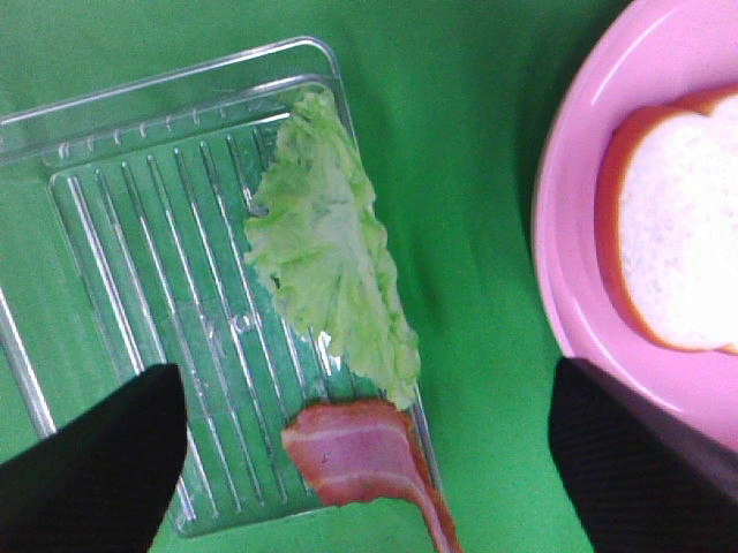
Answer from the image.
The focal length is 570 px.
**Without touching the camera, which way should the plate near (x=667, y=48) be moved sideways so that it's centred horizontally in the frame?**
left

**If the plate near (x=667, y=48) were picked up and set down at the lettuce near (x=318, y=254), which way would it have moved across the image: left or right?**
left

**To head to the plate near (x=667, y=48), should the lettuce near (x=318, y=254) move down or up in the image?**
up

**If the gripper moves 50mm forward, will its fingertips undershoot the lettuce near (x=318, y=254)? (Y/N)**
Y

